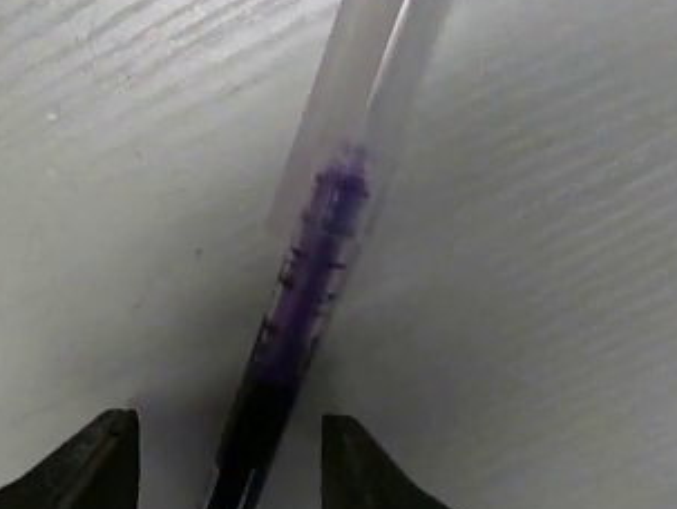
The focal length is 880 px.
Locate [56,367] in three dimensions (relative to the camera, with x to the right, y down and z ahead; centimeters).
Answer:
(-4.9, 2.0, 14.8)

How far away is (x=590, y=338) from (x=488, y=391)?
0.019 m

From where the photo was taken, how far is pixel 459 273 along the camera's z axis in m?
0.145

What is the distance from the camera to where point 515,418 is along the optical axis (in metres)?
0.150

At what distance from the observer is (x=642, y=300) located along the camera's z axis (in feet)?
0.480

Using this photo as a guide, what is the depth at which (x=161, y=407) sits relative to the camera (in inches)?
5.89

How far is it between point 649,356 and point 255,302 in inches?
2.58

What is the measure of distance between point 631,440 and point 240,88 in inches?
3.46

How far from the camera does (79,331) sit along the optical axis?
0.147 meters

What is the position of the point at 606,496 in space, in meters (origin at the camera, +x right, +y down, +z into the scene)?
(0.046, 0.042, 0.154)

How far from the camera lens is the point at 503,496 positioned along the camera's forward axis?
0.154m

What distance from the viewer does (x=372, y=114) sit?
0.139m

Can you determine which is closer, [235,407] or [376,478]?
[376,478]

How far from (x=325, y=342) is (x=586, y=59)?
6.0cm

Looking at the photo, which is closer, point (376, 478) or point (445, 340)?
point (376, 478)

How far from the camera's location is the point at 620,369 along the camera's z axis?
5.86 inches

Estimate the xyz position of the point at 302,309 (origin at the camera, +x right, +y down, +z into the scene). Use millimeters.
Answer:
(-6, 9, 143)

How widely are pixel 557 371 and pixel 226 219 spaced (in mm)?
60

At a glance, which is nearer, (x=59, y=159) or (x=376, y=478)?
(x=376, y=478)

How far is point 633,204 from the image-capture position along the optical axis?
14.3cm
